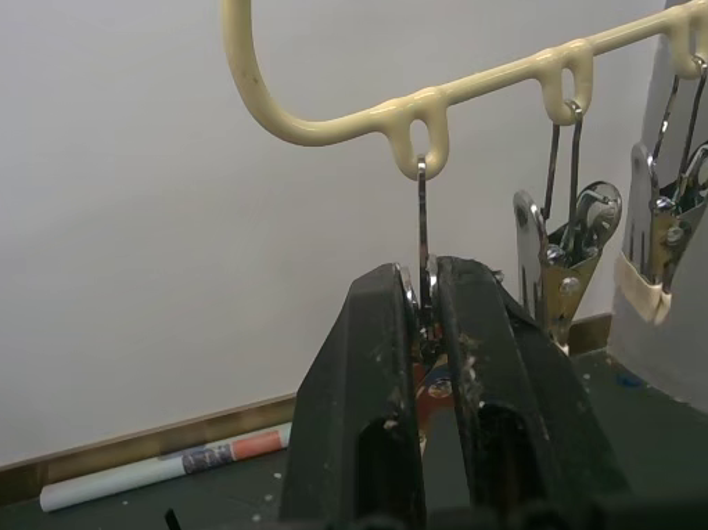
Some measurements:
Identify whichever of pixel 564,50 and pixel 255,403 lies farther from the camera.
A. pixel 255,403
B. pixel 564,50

A.

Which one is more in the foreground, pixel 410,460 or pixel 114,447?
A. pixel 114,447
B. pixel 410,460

B.

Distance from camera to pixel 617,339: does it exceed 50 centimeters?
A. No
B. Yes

B.

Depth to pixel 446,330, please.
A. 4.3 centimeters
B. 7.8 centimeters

B.

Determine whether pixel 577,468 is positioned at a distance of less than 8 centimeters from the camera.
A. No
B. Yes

B.

